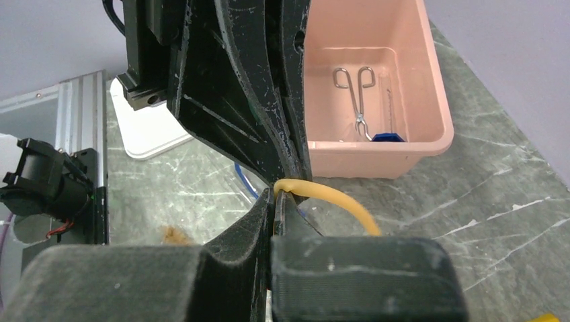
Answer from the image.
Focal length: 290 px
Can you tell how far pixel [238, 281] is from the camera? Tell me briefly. 4.9cm.
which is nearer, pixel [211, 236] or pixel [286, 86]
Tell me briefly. Pretty sure it's pixel [286, 86].
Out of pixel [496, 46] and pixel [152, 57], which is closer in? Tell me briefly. Pixel [152, 57] is closest.
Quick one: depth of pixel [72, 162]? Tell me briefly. Looks like 48.6cm.
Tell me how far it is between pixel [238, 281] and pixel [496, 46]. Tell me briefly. Roughly 61.6cm in a straight line.
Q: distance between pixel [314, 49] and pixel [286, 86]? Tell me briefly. Best guess: 45.9cm.
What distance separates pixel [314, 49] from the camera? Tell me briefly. Depth: 55.1cm.
